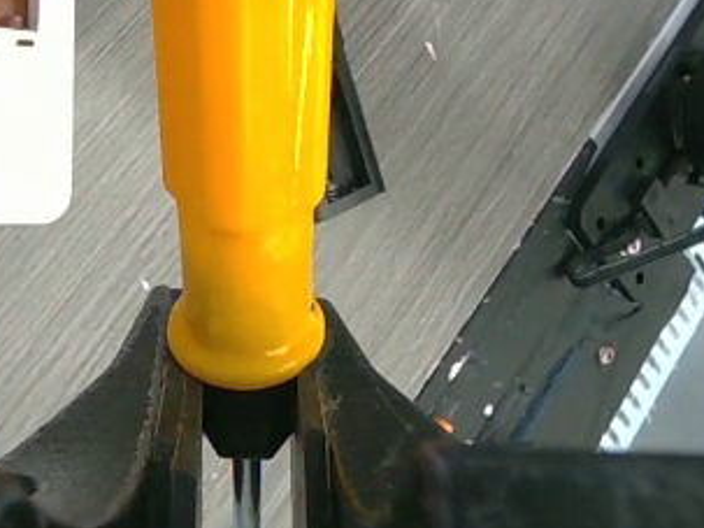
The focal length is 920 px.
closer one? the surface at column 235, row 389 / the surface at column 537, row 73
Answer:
The surface at column 235, row 389.
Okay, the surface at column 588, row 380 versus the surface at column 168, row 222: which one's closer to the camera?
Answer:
The surface at column 168, row 222.
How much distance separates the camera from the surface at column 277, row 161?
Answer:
0.088 m.
